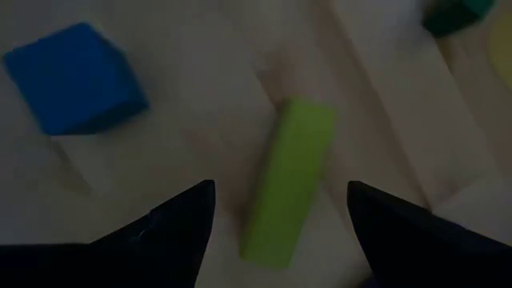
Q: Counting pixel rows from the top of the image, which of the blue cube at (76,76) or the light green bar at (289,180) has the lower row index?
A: The blue cube
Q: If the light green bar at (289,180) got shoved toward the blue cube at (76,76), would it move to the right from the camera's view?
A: No
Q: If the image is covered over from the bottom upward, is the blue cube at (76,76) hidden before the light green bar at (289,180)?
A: No
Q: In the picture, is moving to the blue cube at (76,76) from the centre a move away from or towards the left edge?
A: Towards
